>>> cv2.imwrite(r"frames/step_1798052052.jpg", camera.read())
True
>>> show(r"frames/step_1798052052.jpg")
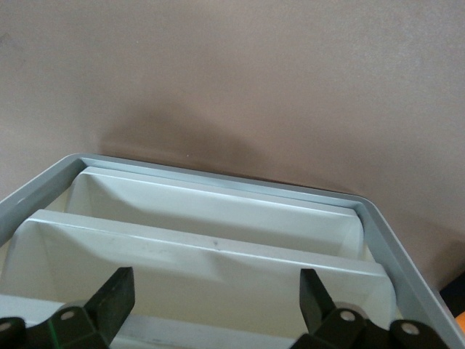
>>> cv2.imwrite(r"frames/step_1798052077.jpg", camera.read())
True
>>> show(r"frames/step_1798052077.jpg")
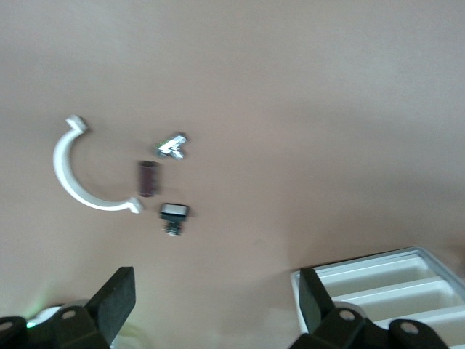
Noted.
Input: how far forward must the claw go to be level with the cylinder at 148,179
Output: 34.2 cm
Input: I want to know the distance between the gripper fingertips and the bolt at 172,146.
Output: 35.4 cm
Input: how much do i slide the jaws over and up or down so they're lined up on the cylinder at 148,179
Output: Left: 14.4 cm / up: 3.0 cm
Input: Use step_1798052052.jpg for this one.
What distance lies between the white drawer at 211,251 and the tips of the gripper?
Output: 2.8 cm
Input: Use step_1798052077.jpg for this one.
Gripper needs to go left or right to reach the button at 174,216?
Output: Left
